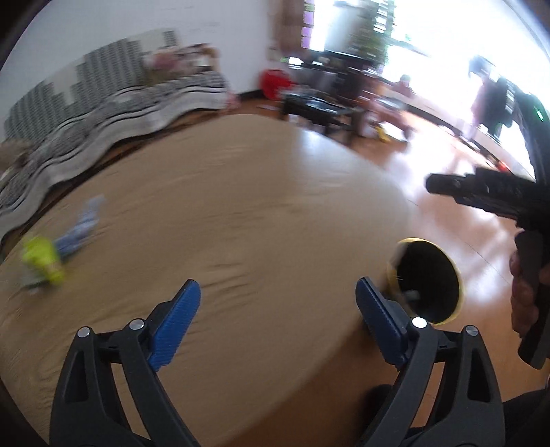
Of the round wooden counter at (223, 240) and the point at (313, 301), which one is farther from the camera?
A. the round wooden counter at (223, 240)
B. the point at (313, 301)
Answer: A
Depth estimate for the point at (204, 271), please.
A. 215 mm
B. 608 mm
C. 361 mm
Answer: A
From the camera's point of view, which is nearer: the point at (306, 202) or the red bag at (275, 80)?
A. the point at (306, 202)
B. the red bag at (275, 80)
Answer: A
